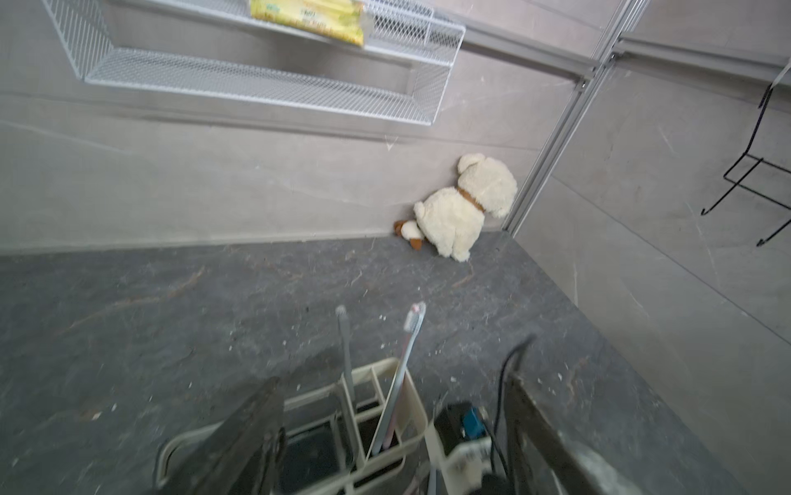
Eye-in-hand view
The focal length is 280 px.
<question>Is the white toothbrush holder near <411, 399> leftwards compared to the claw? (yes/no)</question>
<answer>No.</answer>
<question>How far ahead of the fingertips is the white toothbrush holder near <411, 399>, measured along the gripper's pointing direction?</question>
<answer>136 millimeters.</answer>
